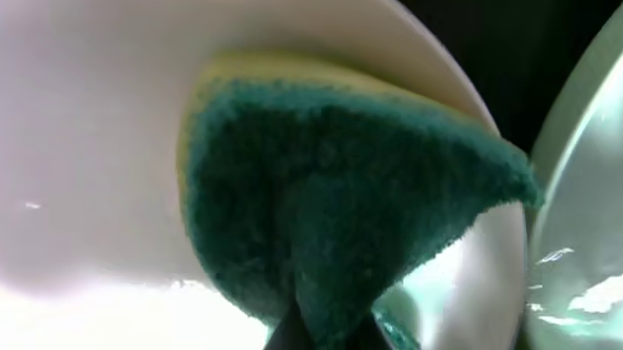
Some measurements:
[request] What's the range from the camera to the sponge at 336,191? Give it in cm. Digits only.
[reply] 7.7
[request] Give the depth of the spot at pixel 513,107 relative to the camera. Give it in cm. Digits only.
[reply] 10.6
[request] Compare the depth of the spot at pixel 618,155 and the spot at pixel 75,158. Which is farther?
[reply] spot at pixel 618,155
